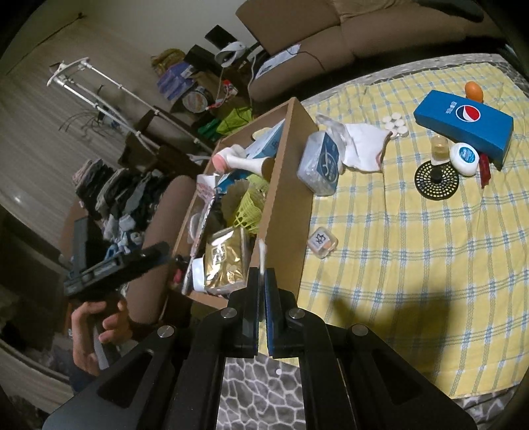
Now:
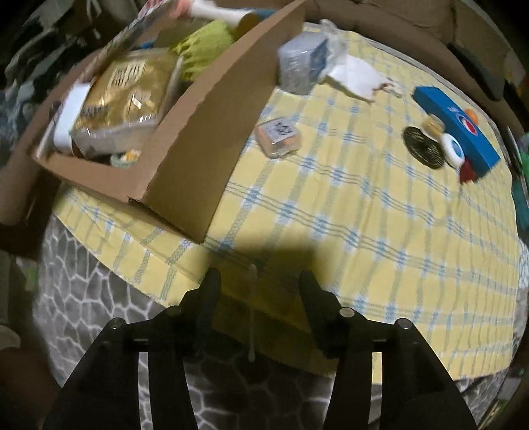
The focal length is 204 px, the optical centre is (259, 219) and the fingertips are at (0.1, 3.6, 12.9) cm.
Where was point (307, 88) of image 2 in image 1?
[332, 188]
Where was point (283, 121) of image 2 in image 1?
[320, 231]
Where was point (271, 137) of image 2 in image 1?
[315, 247]
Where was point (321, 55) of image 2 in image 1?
[326, 156]
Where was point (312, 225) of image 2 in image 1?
[351, 296]
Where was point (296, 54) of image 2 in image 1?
[310, 169]
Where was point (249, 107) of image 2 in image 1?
[300, 224]
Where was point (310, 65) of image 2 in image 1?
[323, 173]
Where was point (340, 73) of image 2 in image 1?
[350, 156]
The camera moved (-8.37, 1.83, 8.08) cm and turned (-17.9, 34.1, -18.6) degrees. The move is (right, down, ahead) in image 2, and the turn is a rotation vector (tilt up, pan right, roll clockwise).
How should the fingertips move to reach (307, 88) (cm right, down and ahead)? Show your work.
Same point in image 1: (332, 188)
Lens distortion: large, but it has little effect on this depth
Corrected for the turn = (332, 188) rotated by (17.9, -34.1, 18.6) degrees = (226, 126)
Shift in x = 226 - 307 = -81 px
Pixels from centre = 226 - 259 = -33 px
Depth = (focal length * move right - pixels from centre * move ahead) / shift = (204 * (-8.37) - (-33) * 8.08) / (-81) = (-1707.48 - (-266.64)) / (-81) = -1440.84 / (-81) = 17.8 cm
Right of the camera: about 5.0 cm
Down from the camera: about -13.8 cm
From the fingertips = (right, down, depth) - fingertips = (5.0, -13.8, 17.8) - (0.1, 3.6, 12.9) = (4.9, -17.4, 4.9) cm
Would closing now pinch that exact spot? no
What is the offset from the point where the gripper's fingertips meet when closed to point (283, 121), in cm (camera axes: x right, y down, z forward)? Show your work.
Same point in image 1: (320, 231)
Lens distortion: small
Corrected for the turn = (320, 231) rotated by (17.9, -34.1, 18.6) degrees = (200, 164)
Shift in x = 200 - 283 = -83 px
Pixels from centre = 200 - 259 = -59 px
Depth = (focal length * move right - pixels from centre * move ahead) / shift = (204 * (-8.37) - (-59) * 8.08) / (-83) = (-1707.48 - (-476.72)) / (-83) = -1230.76 / (-83) = 14.8 cm
Right of the camera: about 1.9 cm
Down from the camera: about -7.8 cm
From the fingertips = (right, down, depth) - fingertips = (1.9, -7.8, 14.8) - (0.1, 3.6, 12.9) = (1.8, -11.4, 1.9) cm
Would closing now pinch that exact spot? no
